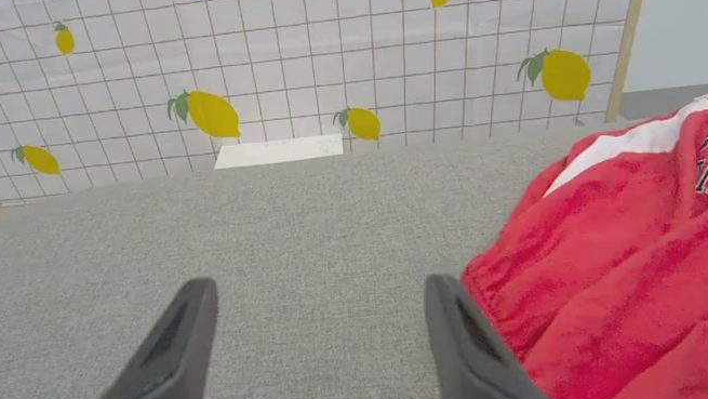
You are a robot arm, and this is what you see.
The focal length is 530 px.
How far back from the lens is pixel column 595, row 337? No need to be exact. 18 centimetres
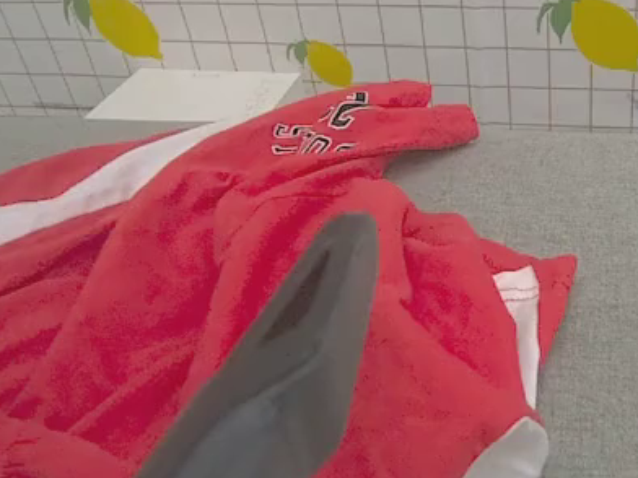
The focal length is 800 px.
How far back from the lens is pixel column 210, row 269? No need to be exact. 33 centimetres
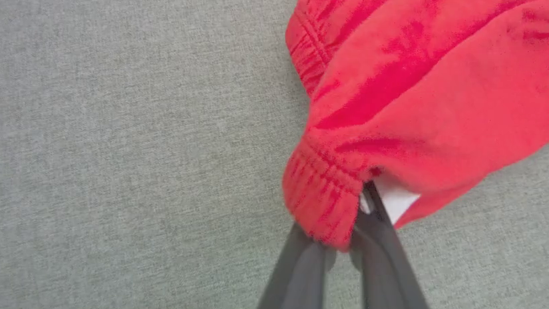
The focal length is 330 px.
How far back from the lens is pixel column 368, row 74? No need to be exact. 14 centimetres
